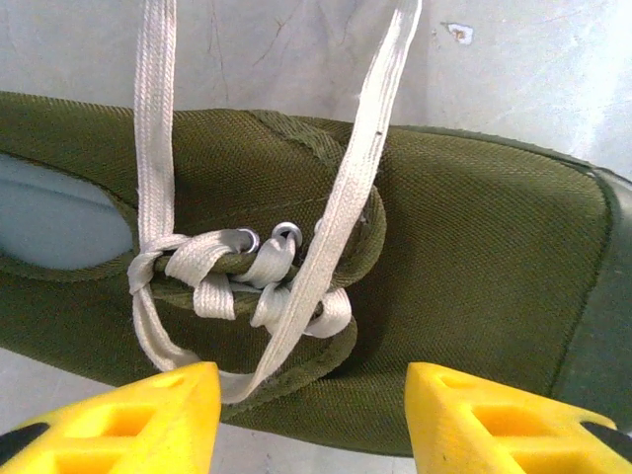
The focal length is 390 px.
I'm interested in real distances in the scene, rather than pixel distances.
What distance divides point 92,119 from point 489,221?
10.8cm

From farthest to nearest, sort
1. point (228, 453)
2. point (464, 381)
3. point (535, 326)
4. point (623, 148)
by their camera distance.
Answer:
point (228, 453), point (623, 148), point (535, 326), point (464, 381)

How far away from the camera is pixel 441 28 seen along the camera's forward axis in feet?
0.416

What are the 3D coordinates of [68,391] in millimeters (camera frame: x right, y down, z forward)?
(-109, 69, 174)

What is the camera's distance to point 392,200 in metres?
0.099

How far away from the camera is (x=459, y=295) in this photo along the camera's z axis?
0.104 m

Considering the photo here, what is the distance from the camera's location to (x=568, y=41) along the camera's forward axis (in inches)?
4.82

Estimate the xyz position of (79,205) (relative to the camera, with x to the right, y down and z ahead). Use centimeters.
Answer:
(-7.8, -1.1, 13.0)

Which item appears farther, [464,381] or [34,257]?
[34,257]

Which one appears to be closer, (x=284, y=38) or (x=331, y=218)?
(x=331, y=218)

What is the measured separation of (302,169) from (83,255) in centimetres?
8.8

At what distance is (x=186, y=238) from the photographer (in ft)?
0.312

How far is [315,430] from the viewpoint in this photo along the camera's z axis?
116 millimetres

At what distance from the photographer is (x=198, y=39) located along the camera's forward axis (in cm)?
13.8

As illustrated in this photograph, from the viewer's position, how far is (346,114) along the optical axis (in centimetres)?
13.6

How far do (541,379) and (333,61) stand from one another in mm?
117

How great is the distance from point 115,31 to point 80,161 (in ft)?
0.222
